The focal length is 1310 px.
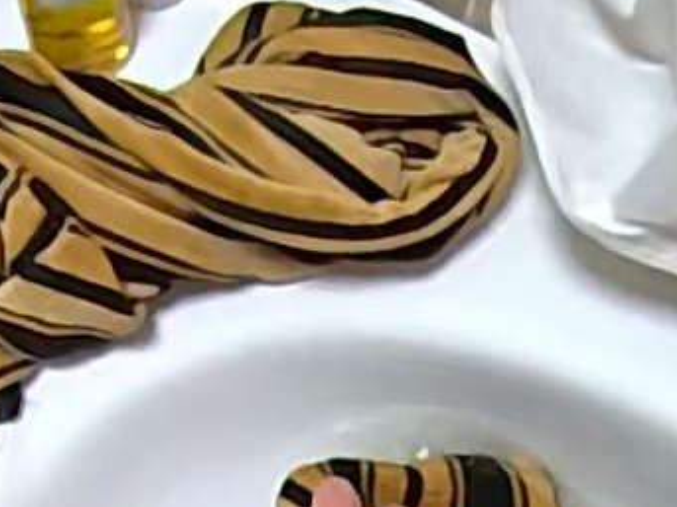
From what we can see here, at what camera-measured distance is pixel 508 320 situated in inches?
26.78

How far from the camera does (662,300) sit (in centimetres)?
66.1

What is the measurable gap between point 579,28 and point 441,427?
0.24m

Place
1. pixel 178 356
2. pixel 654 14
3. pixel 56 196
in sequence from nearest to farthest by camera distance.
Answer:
pixel 654 14, pixel 56 196, pixel 178 356

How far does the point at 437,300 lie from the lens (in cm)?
67.6

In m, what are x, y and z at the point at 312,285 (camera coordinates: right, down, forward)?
(-0.013, 0.016, 0.661)

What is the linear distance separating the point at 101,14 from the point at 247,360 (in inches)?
7.39

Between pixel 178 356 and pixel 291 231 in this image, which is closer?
pixel 291 231

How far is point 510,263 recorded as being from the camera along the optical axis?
66.9 cm

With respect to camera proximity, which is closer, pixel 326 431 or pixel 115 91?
pixel 115 91

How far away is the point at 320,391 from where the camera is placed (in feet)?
2.25

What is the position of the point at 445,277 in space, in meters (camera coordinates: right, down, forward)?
(0.053, 0.012, 0.671)

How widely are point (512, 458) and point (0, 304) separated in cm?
29.4

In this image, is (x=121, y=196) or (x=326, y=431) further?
(x=326, y=431)

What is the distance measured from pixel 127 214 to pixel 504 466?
0.826ft

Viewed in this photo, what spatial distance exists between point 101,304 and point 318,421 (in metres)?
0.17

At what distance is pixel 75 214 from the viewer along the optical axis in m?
0.56

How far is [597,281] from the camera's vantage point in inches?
26.13

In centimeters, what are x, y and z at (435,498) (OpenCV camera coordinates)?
(4.9, 12.4, 68.3)

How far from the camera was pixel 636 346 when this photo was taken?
2.209 feet

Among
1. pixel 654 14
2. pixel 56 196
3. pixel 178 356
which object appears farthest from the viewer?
pixel 178 356

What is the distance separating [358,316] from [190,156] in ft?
0.50

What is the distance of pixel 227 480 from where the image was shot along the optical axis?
0.66 metres
